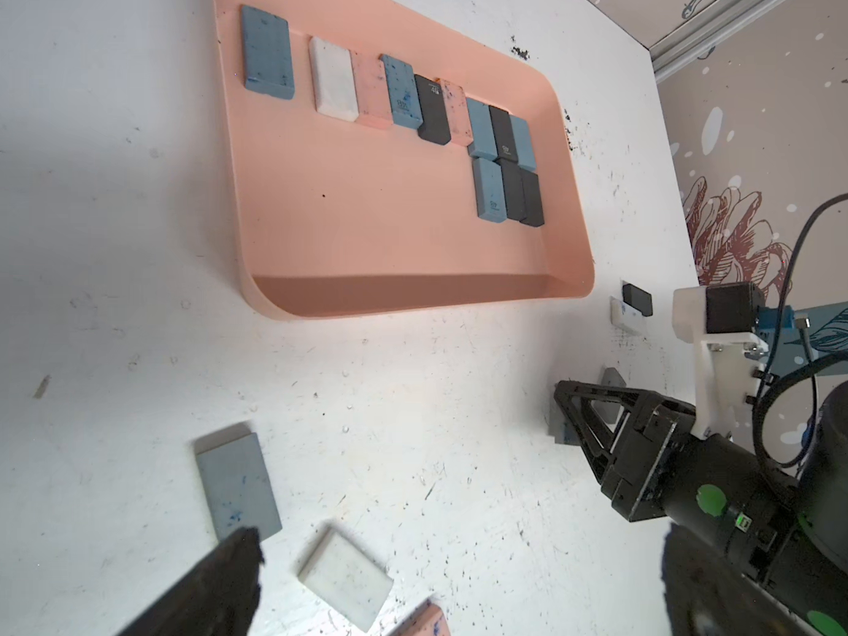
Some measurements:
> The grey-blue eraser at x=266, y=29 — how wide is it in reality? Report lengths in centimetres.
2.6 cm
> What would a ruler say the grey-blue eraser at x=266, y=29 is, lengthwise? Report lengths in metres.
0.046 m
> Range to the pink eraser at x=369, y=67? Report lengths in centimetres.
27.6 cm
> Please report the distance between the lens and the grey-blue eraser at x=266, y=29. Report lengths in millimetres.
234 mm
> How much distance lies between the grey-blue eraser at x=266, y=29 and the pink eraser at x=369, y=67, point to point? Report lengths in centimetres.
6.5 cm
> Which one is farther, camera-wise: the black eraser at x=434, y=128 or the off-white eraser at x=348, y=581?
the black eraser
